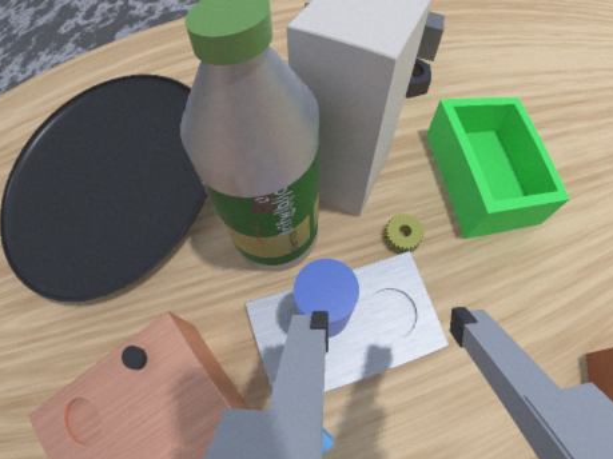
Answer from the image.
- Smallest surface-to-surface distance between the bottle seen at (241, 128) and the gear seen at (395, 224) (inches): 2 inches
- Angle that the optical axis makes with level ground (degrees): 66°
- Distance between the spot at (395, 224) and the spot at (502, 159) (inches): 5 inches
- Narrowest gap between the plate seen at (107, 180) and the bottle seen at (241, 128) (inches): 1 inch
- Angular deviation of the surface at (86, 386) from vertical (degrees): 90°
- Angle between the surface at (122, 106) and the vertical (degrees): 82°
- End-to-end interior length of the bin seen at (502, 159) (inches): 3 inches
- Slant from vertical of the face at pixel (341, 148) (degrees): 0°
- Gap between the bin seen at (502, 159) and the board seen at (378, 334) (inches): 2 inches
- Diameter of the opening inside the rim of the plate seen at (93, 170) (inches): 9 inches
